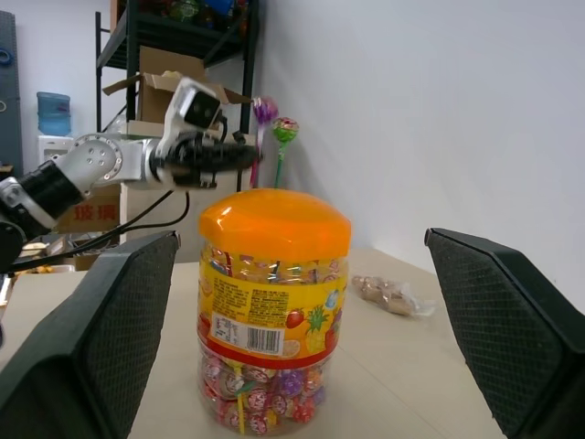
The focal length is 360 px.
**In terms of depth, which comes first from the camera: point (246, 358) or point (402, 303)?**
Point (246, 358).

**How far would I have to move to get from point (503, 285) to point (246, 358) in a straight line?**
Roughly 28.0 centimetres.

**How far apart are point (503, 276) and point (402, 303) in real space, point to point?**
Roughly 59.6 centimetres.

**Tell me how far into the scene point (499, 403) sits, measured from the camera.**
Roughly 6.9 centimetres.

